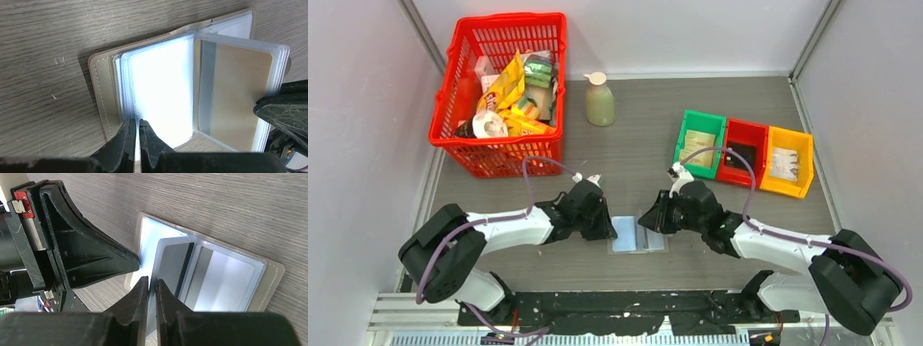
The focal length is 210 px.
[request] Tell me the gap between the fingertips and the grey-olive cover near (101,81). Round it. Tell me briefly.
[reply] 4 centimeters from the fingertips.
